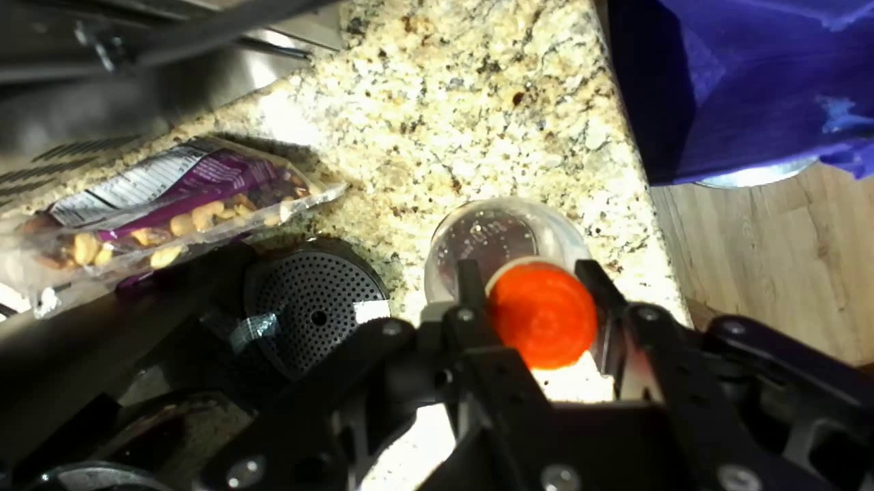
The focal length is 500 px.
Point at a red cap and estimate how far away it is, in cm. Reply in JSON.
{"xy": [541, 304], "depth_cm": 14.5}
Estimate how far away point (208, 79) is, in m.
0.33
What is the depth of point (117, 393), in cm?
25.5
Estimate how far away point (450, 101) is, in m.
0.39
